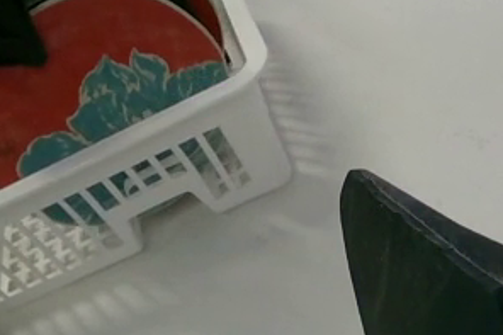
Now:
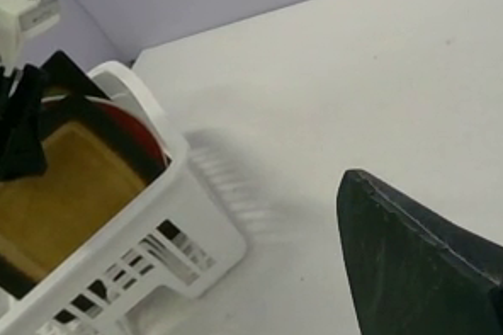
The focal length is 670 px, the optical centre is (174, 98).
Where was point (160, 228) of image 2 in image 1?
[206, 135]
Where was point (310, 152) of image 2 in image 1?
[387, 85]
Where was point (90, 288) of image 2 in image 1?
[112, 178]
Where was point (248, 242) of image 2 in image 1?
[293, 167]
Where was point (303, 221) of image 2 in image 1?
[363, 162]
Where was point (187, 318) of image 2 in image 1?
[205, 230]
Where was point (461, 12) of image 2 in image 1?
out of view
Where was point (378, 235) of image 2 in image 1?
on the gripper
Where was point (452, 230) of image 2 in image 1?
on the gripper
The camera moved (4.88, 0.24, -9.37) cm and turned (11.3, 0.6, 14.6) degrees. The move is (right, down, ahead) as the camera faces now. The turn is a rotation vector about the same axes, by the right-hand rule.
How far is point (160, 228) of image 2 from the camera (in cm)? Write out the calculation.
Match in image 1: (206, 135)
Lens distortion: small
Corrected for the turn = (206, 135) rotated by (-11.3, -0.6, -14.6) degrees = (226, 260)
Parallax in x = 226 - 160 = 66 px
Pixels from centre = 226 - 174 = 52 px
Depth = (focal length · move right - pixels from centre · move ahead) / parallax = (670 · 4.88 - 52 · (-9.37)) / 66 = (3269.6 - (-487.24)) / 66 = 3756.84 / 66 = 56.9 cm
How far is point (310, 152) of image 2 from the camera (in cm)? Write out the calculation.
Match in image 1: (387, 85)
Lens distortion: small
Corrected for the turn = (387, 85) rotated by (-11.3, -0.6, -14.6) degrees = (388, 164)
Parallax in x = 388 - 310 = 78 px
Pixels from centre = 388 - 174 = 214 px
Depth = (focal length · move right - pixels from centre · move ahead) / parallax = (670 · 4.88 - 214 · (-9.37)) / 78 = (3269.6 - (-2005.18)) / 78 = 5274.78 / 78 = 67.6 cm
